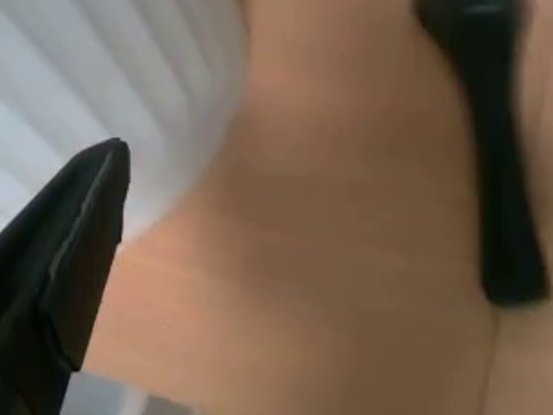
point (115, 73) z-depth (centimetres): 18.4
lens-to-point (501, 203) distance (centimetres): 19.9
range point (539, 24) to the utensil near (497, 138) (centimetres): 6.7
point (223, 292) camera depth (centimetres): 21.4
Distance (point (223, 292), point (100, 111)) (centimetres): 7.5
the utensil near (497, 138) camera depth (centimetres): 20.9
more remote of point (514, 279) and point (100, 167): point (514, 279)
